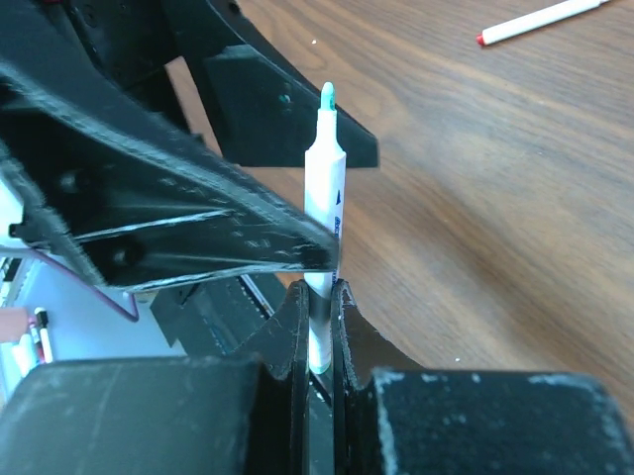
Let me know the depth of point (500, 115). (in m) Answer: Approx. 0.267 meters
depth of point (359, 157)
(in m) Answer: Approx. 0.162 meters
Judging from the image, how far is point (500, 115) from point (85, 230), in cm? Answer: Approx. 25.9 centimeters
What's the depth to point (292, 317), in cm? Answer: Approx. 10.4 centimeters
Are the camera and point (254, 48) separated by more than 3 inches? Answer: Yes
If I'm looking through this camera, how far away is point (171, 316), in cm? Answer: Approx. 44.8 centimeters
